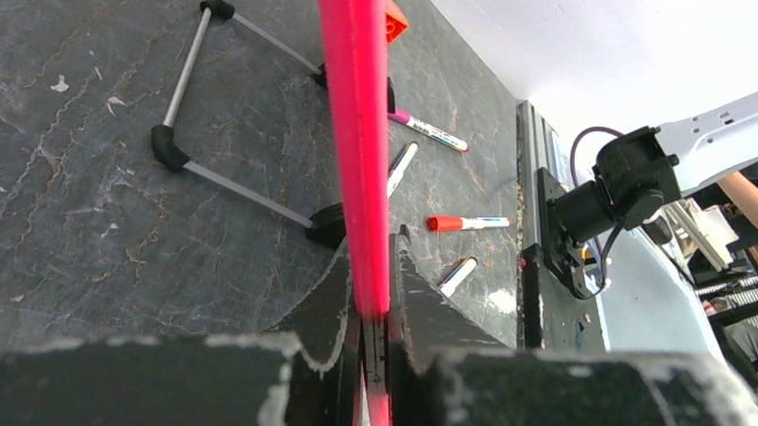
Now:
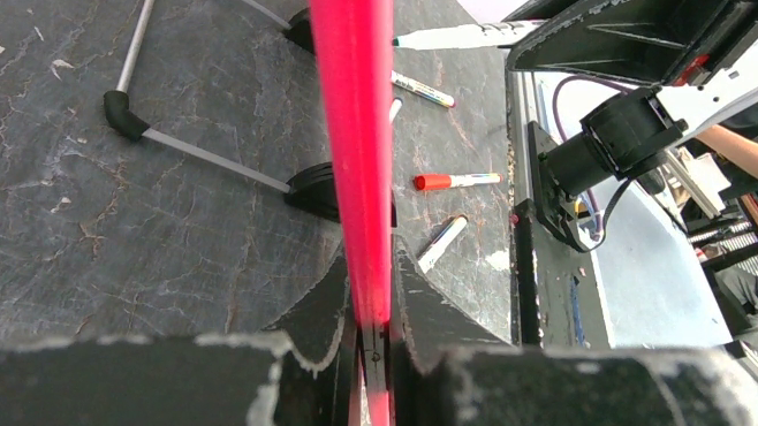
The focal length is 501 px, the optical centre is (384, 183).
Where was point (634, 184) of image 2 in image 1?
[639, 232]
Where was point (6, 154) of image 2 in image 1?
[65, 182]
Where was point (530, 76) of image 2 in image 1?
[540, 123]
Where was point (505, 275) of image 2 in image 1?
[511, 318]
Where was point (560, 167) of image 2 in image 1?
[568, 213]
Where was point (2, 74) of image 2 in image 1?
[66, 109]
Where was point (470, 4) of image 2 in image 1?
[484, 51]
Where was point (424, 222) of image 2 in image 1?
[435, 262]
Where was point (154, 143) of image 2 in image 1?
[193, 175]
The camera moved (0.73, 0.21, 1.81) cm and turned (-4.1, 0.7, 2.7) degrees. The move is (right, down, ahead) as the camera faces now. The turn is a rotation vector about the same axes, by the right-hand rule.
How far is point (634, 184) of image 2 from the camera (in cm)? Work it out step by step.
In image 1: (639, 232)
Lens distortion: small
Corrected for the turn = (639, 232) rotated by (4.1, -0.7, -2.7) degrees = (632, 184)
Parallax in x = 632 - 634 = -2 px, too small to triangulate
Depth by eye ≈ 96.0 cm
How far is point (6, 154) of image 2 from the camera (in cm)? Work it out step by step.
In image 1: (65, 182)
Lens distortion: small
Corrected for the turn = (65, 182) rotated by (4.1, -0.7, -2.7) degrees = (55, 161)
Parallax in x = 55 - 6 = 49 px
Pixels from centre = 55 - 384 = -329 px
Depth = (focal length × move right - pixels from centre × move ahead) / parallax = (501 × 0.73 - (-329) × 1.81) / 49 = (365.73 - (-595.49)) / 49 = 961.22 / 49 = 19.6 cm
